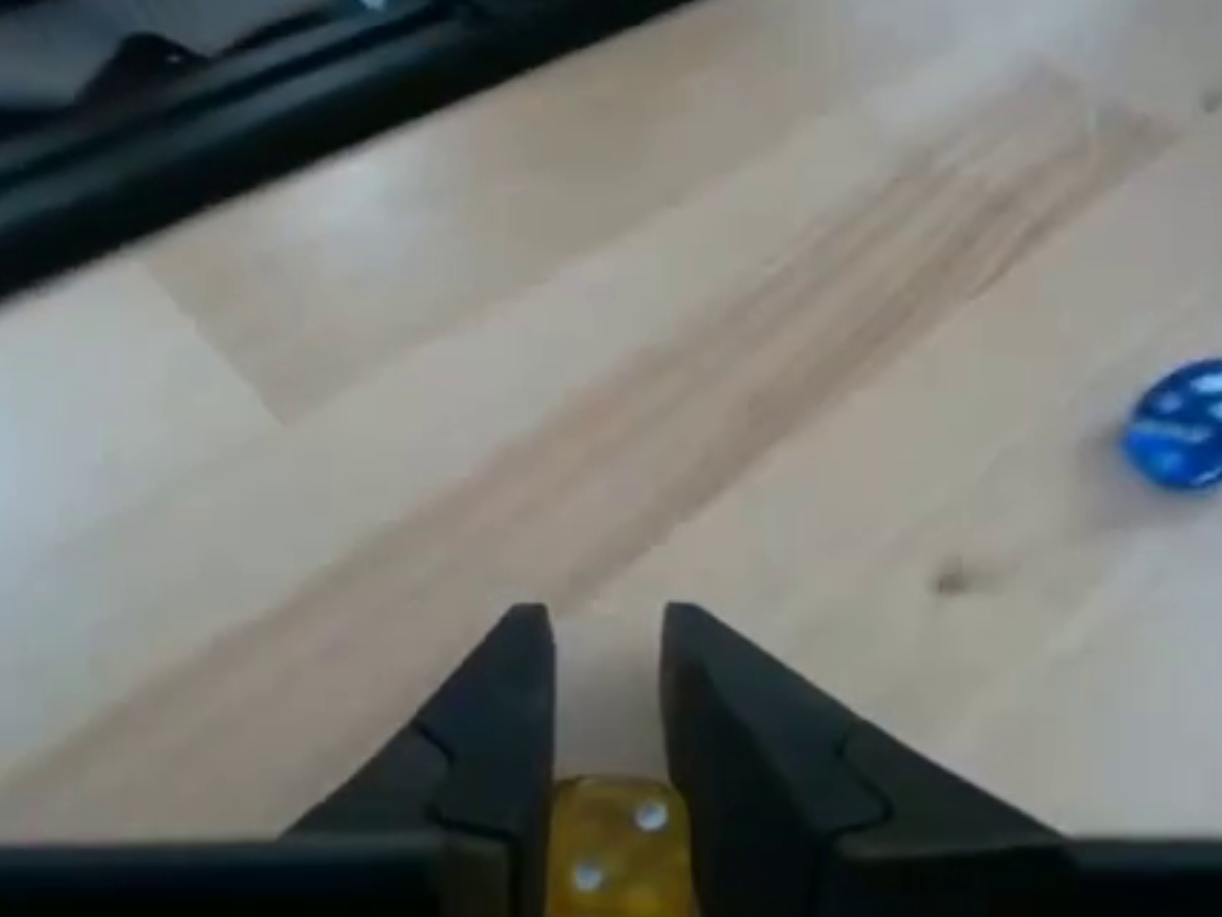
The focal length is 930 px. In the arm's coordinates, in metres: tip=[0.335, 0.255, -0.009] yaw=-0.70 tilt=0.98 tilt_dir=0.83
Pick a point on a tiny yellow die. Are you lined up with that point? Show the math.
Tiny yellow die: at (609, 844)
Where the gripper would land if lowered straight down: (612, 664)
Error right in the picture ≈ -0.003 m
Error up in the picture ≈ -0.023 m
Picture right, in the arm's axes = (cos(yaw), sin(yaw)) = (cos(-0.70), sin(-0.70)) = (0.765, -0.644)
Picture up, in the arm's axes = (-sin(yaw), cos(yaw)) = (0.644, 0.765)
Move = error right * picture right + error up * picture up = -0.003 * (0.765, -0.644) + (-0.023) * (0.644, 0.765) = (-0.017, -0.016) m
New position = tip + move = (0.335, 0.255) + (-0.017, -0.016) = (0.318, 0.239) m
Distance to move = sqrt((-0.017)^2 + (-0.016)^2) = 0.023 m
Lined up (within 0.02 m)? 0.023 >= 0.02, so no
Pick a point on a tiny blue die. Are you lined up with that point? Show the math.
Tiny blue die: at (1206, 427)
Where the gripper would land if lowered straight down: (612, 664)
Error right in the picture ≈ 0.082 m
Error up in the picture ≈ 0.033 m
Picture right, in the arm's axes = (cos(yaw), sin(yaw)) = (cos(-0.70), sin(-0.70)) = (0.765, -0.644)
Picture up, in the arm's axes = (-sin(yaw), cos(yaw)) = (0.644, 0.765)
Move = error right * picture right + error up * picture up = 0.082 * (0.765, -0.644) + 0.033 * (0.644, 0.765) = (0.084, -0.028) m
New position = tip + move = (0.335, 0.255) + (0.084, -0.028) = (0.419, 0.227) m
Distance to move = sqrt(0.084^2 + (-0.028)^2) = 0.089 m
Lined up (within 0.02 m)? 0.089 >= 0.02, so no
